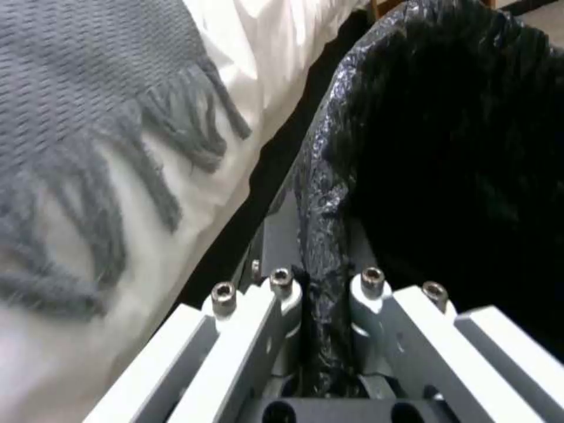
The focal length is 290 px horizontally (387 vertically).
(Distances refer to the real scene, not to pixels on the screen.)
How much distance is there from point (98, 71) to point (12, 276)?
0.135 metres

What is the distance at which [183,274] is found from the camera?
1.059 ft

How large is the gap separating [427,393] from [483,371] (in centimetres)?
1.5

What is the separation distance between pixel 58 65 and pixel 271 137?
36.6 cm

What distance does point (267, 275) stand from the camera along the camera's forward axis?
96 millimetres

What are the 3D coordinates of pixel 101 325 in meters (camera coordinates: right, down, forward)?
(-0.139, 0.067, 0.218)

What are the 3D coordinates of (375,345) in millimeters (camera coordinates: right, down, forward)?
(29, 31, 88)

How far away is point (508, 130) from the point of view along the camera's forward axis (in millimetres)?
158

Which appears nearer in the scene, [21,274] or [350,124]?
[350,124]

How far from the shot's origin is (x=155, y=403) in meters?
0.064

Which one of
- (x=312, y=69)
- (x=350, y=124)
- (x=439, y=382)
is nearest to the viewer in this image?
(x=439, y=382)

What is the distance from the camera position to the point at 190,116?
0.303 metres

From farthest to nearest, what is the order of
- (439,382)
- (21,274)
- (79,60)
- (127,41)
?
(127,41)
(79,60)
(21,274)
(439,382)

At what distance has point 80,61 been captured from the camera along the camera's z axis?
22.9 cm

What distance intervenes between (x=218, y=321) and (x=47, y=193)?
0.180 meters

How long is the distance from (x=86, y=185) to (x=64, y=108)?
47 mm

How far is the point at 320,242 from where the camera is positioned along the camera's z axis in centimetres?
9.8

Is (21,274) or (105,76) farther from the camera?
(105,76)

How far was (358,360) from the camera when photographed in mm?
92

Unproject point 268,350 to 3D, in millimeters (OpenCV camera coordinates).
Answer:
(-4, 30, 81)

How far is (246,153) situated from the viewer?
0.393 metres

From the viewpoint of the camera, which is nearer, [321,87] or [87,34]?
[87,34]

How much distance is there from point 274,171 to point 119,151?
36.0cm
